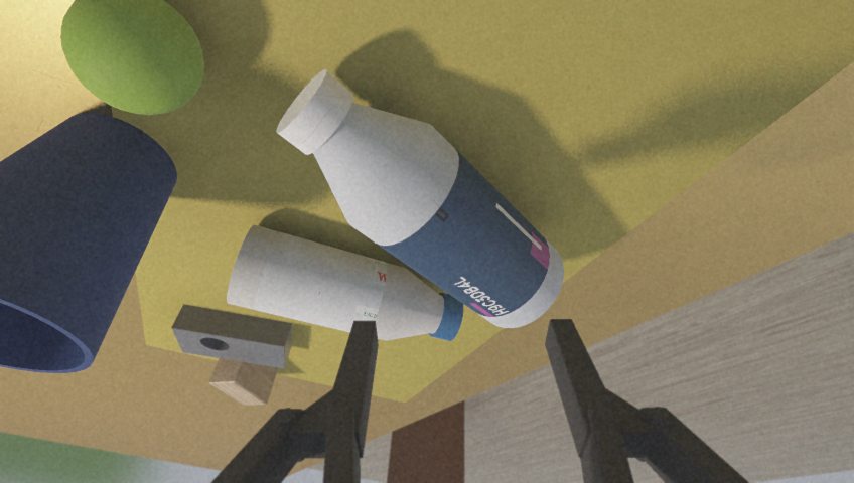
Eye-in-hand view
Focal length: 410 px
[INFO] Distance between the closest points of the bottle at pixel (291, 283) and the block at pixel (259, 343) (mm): 84 millimetres
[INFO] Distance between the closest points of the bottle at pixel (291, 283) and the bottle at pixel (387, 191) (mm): 20 millimetres
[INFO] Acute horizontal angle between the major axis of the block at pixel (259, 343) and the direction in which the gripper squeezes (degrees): 16°
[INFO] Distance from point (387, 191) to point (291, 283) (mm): 103 millimetres
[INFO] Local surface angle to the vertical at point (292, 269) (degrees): 23°
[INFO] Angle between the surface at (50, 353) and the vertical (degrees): 7°
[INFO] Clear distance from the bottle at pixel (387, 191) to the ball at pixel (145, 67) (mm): 32 millimetres
